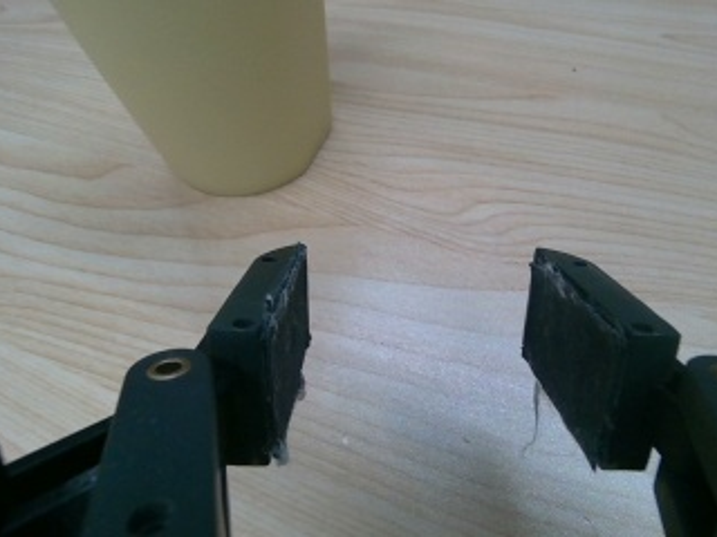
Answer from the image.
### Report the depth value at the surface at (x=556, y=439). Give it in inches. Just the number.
5

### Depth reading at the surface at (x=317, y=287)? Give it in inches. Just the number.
7

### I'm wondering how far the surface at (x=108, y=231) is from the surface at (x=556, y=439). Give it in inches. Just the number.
7

